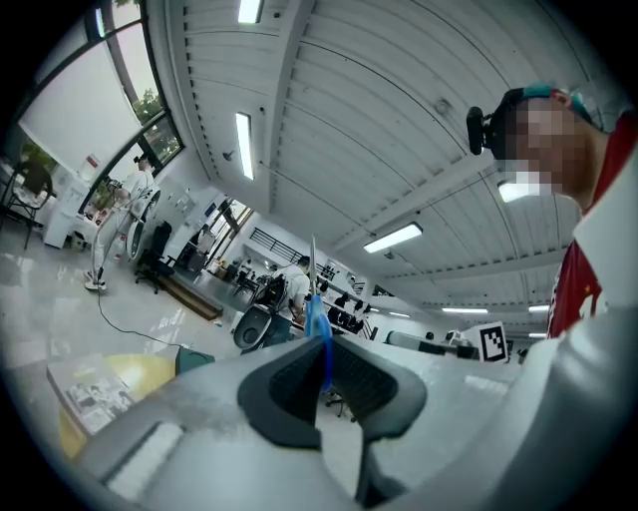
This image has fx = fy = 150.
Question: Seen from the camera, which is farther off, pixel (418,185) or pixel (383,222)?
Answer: Pixel (383,222) is more distant.

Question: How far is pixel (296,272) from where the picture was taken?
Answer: I'd estimate 1.64 meters.

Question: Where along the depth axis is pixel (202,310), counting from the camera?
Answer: The camera is 2.20 meters from pixel (202,310).

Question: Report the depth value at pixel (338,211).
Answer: Close to 2.52 meters.

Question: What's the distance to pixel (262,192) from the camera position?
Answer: Around 2.94 meters.

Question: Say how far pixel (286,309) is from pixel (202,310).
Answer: Approximately 1.93 meters.

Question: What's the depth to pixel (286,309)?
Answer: Looks like 1.51 meters.

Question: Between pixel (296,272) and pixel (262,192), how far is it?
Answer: approx 2.26 meters

